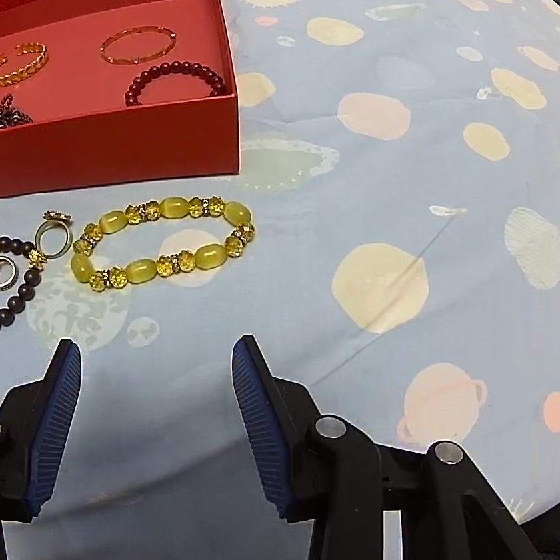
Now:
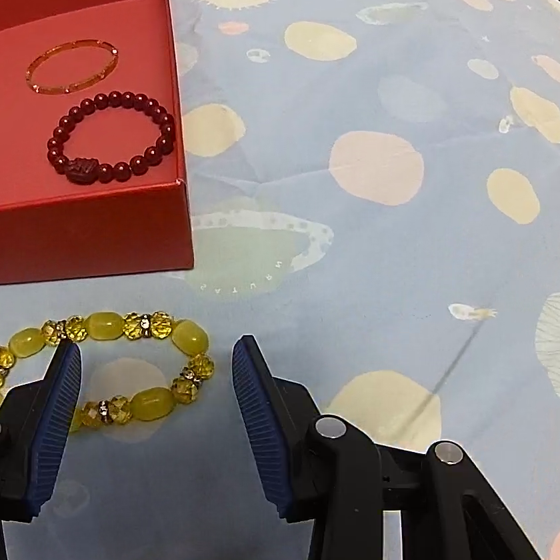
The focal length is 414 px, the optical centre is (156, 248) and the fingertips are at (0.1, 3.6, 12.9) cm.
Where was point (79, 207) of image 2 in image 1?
[155, 118]
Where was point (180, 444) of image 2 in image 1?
[231, 289]
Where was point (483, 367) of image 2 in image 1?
[459, 247]
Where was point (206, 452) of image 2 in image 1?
[250, 291]
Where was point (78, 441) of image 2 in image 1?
[152, 285]
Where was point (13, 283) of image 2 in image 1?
[98, 185]
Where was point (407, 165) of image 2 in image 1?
[398, 116]
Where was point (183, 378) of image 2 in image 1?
[233, 237]
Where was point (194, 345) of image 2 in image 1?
[240, 217]
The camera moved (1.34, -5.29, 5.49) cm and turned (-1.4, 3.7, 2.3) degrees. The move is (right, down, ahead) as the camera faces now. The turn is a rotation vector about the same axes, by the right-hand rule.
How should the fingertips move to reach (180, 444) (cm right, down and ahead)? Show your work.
Match in image 1: (231, 289)
Lens distortion: too large to triangulate
Depth ≈ 12.3 cm
Right of the camera ≈ 0.8 cm
Down from the camera ≈ 6.3 cm
From the fingertips = (right, down, depth) - fingertips = (0.8, 6.3, 12.3) - (0.1, 3.6, 12.9) = (0.7, 2.7, -0.6) cm
Between the fingers? no
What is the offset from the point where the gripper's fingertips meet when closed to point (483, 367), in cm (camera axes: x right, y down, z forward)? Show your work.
Match in image 1: (459, 247)
Lens distortion: too large to triangulate
Depth ≈ 11.2 cm
Right of the camera ≈ 12.0 cm
Down from the camera ≈ 4.4 cm
From the fingertips = (right, down, depth) - fingertips = (12.0, 4.4, 11.2) - (0.1, 3.6, 12.9) = (11.9, 0.8, -1.7) cm
Between the fingers? no
